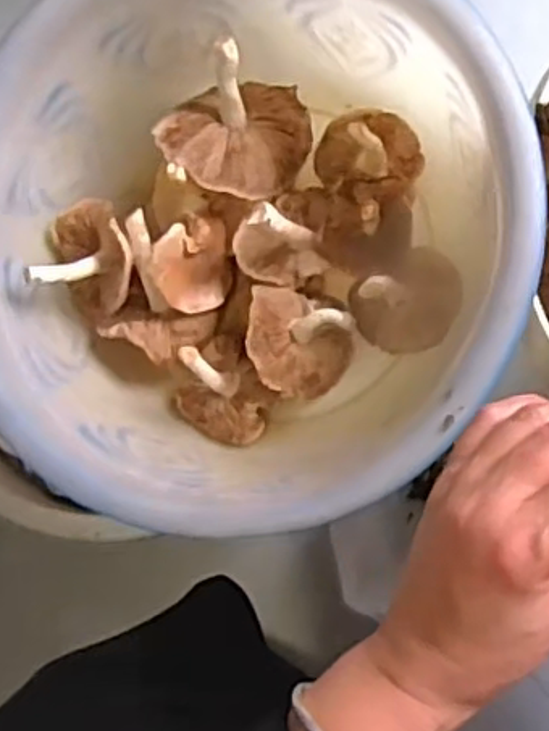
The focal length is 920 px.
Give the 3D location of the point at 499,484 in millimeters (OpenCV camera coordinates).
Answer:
(80, 43, 321)

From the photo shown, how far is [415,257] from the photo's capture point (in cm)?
54.9

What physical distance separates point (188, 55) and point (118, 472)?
10.20 inches

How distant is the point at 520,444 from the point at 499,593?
0.180 ft

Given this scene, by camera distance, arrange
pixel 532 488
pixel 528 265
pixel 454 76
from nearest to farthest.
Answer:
pixel 532 488, pixel 528 265, pixel 454 76

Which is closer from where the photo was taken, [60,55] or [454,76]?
[454,76]

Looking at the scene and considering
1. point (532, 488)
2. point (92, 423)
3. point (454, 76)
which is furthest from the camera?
point (92, 423)

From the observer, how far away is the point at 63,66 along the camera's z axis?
0.566 m

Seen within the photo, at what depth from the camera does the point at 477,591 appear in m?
0.316

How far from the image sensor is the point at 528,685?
29.77 inches

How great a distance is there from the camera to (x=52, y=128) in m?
0.578

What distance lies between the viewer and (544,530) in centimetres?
30.4

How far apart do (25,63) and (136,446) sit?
8.87 inches

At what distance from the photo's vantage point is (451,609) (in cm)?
32.5

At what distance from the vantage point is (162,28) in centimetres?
57.2

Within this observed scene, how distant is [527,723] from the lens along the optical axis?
29.51 inches

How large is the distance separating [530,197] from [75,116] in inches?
11.28

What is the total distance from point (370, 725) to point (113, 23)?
421 mm

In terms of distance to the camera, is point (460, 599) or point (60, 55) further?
point (60, 55)

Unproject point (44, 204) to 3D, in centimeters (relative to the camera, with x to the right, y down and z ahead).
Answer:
(-13.8, -9.6, 58.7)

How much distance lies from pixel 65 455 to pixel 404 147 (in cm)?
27.1

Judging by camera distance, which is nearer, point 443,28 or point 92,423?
point 443,28

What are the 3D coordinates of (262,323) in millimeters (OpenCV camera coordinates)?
(-6, -24, 552)
